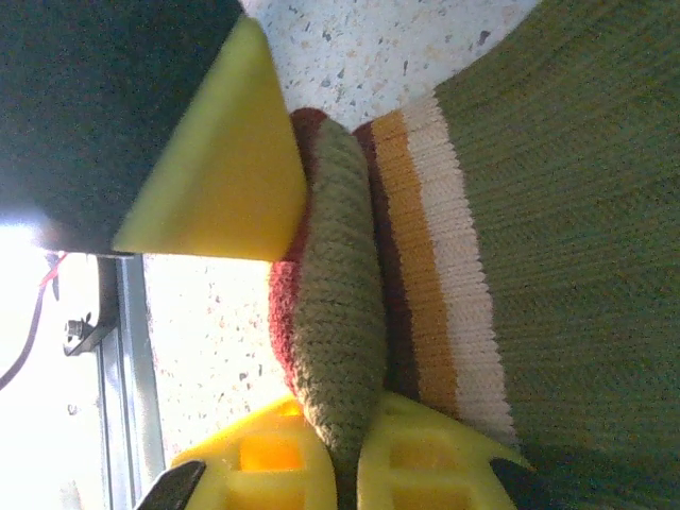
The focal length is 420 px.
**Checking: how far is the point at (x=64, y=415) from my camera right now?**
28.2 cm

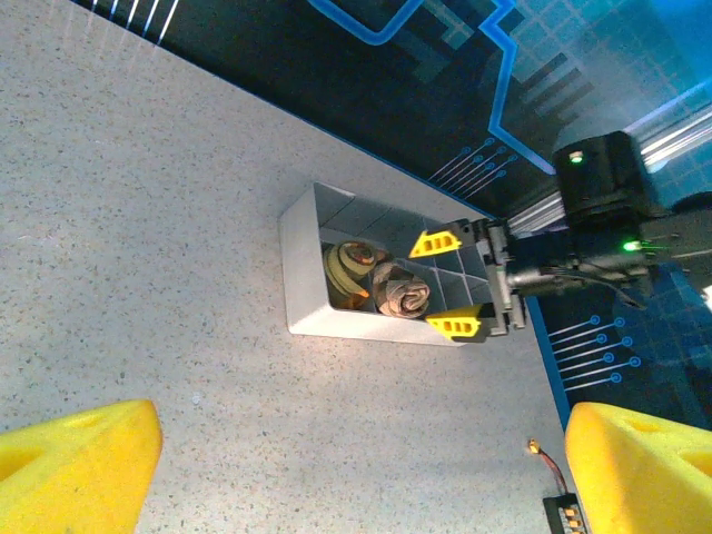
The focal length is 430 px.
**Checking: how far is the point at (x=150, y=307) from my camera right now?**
39.0 cm

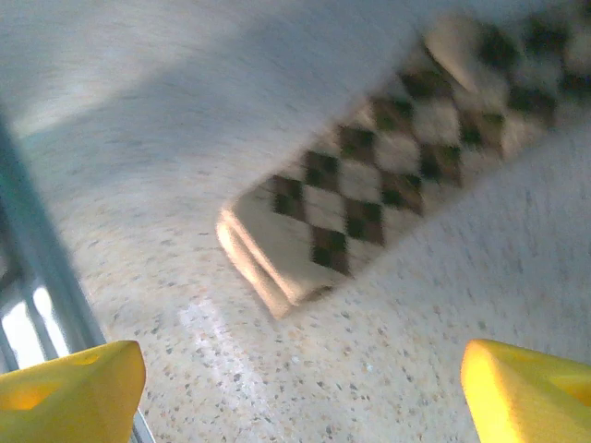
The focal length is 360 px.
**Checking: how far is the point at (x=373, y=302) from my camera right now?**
20.3 cm

